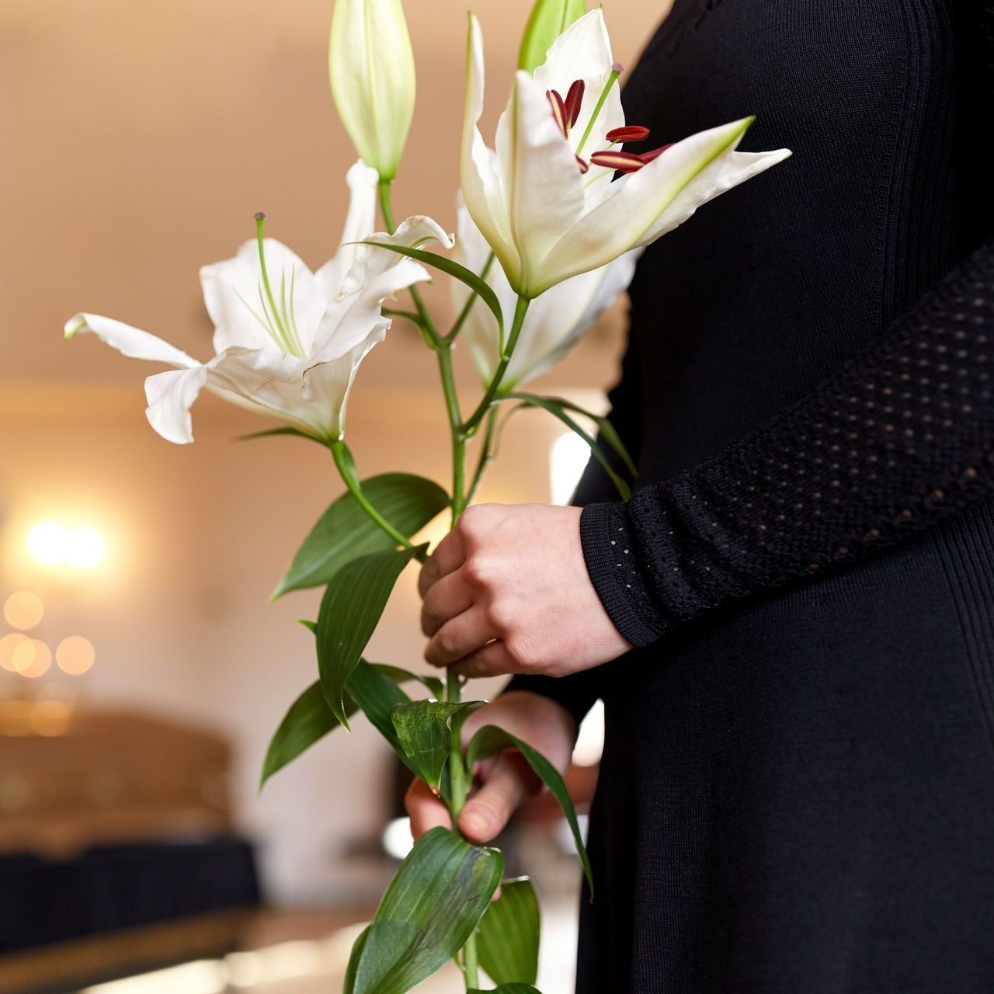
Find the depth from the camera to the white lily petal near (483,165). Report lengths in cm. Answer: 71.1
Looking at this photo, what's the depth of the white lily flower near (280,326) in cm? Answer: 82.6
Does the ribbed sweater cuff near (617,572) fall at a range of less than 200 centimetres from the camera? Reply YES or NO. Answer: YES
